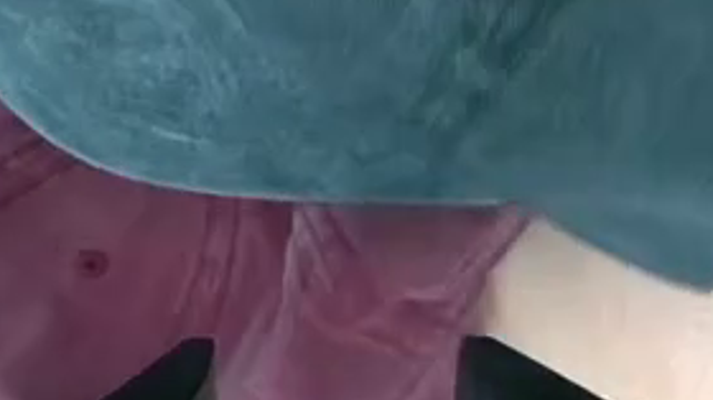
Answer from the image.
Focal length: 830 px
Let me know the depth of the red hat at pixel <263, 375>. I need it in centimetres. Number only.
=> 17.3
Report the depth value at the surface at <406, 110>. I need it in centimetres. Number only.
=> 14.1
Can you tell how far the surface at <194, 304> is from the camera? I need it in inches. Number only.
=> 8.1
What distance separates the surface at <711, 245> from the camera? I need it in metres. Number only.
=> 0.135
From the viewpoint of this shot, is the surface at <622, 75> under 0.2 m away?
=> Yes.
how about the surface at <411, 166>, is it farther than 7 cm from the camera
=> Yes.
